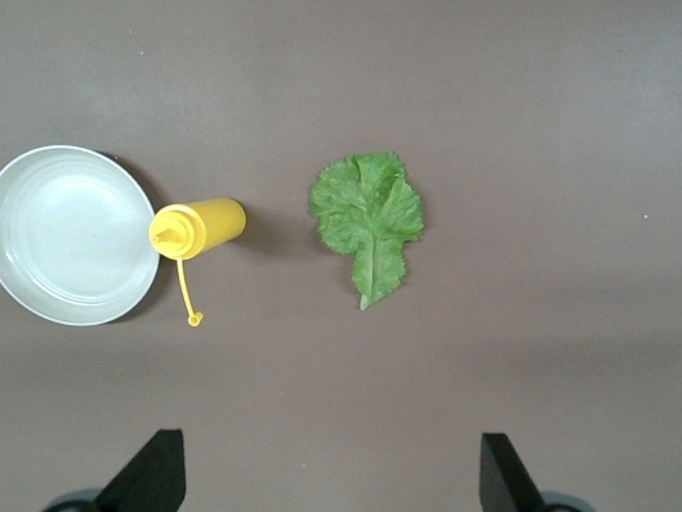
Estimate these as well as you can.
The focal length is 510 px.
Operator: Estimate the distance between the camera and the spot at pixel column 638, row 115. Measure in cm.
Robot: 51.1 centimeters.
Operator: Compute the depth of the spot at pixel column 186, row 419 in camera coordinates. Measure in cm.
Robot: 62.0 centimeters.
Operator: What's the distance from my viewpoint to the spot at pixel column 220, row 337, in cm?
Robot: 59.7 centimeters.
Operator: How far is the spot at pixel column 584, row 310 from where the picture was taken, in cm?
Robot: 55.0 centimeters.
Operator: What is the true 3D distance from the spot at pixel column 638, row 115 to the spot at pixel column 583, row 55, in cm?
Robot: 8.6 centimeters.
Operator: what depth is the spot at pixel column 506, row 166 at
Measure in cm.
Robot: 53.3 centimeters.
